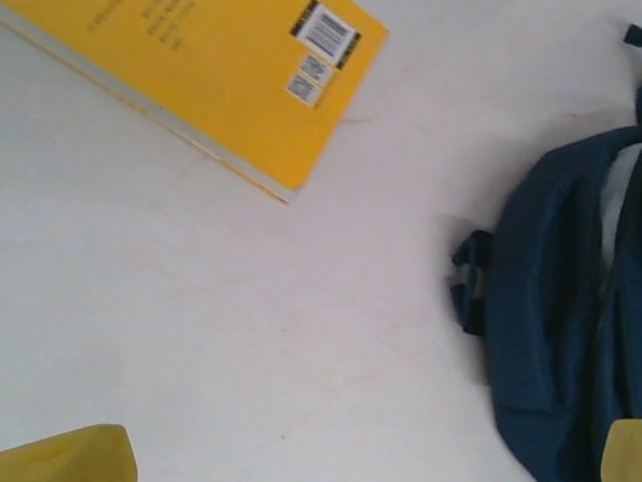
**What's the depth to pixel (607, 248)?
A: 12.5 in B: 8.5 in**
A

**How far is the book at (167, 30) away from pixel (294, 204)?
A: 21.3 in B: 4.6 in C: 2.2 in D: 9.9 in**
B

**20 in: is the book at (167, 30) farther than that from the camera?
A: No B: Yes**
A

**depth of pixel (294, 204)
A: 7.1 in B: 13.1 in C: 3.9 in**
B

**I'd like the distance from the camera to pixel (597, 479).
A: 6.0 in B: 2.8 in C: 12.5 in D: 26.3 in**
C

